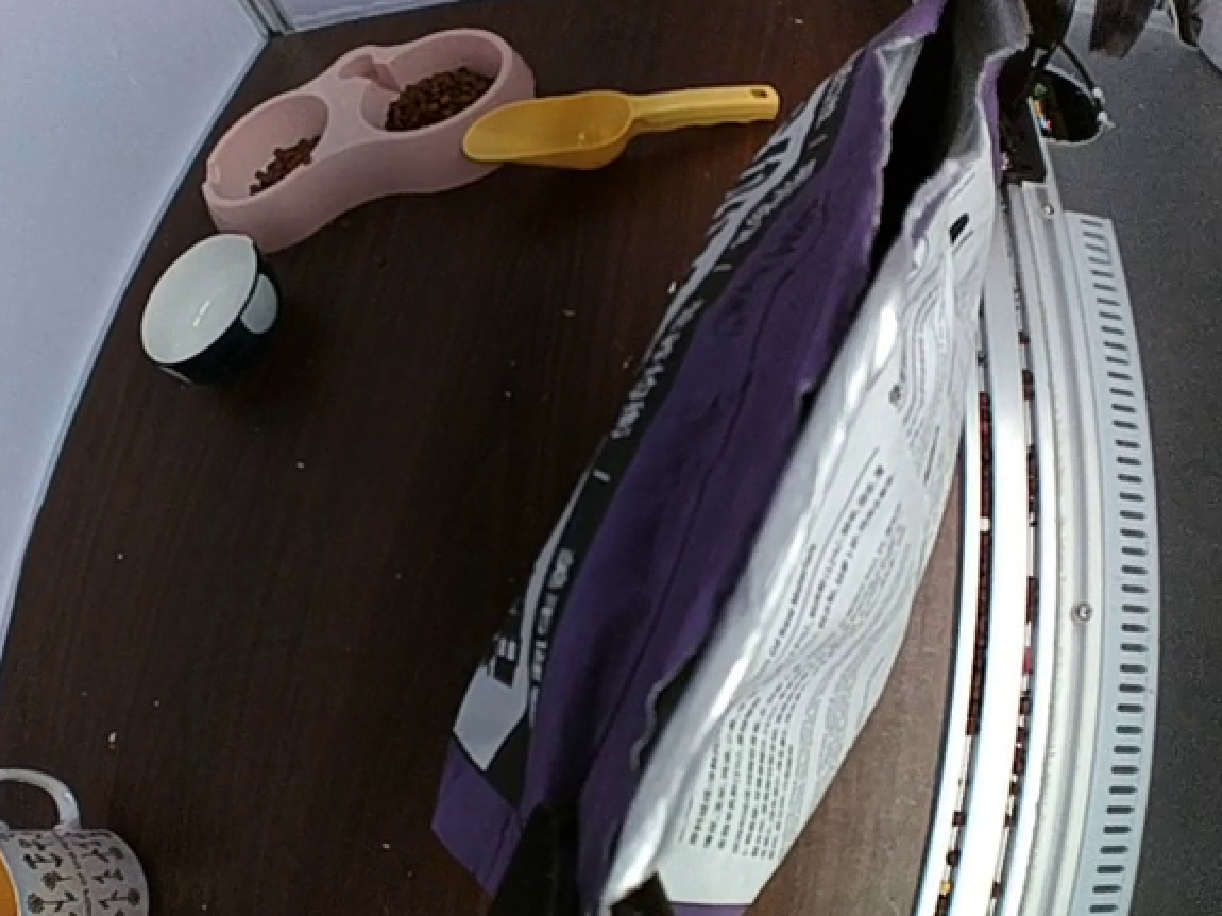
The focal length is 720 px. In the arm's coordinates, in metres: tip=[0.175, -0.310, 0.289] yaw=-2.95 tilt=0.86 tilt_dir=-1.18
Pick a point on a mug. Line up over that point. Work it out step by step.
Mug: pixel (60, 889)
Where the gripper would land: (703, 779)
Offset right in the image ≈ -0.365 m
Offset up in the image ≈ -0.103 m
Image right, in the arm's axes = (cos(yaw), sin(yaw)) = (cos(-2.95), sin(-2.95)) = (-0.982, -0.190)
Image up, in the arm's axes = (-sin(yaw), cos(yaw)) = (0.190, -0.982)
Move = offset right · image right + offset up · image up = -0.365 · (-0.982, -0.190) + (-0.103) · (0.190, -0.982) = (0.339, 0.170) m
Goal = tip + move = (0.175, -0.310) + (0.339, 0.170) = (0.514, -0.140) m
Length of the move = √(0.339² + 0.170²) = 0.379 m
Lined up before moving (within 0.02 m)? 0.379 ≥ 0.02, so no
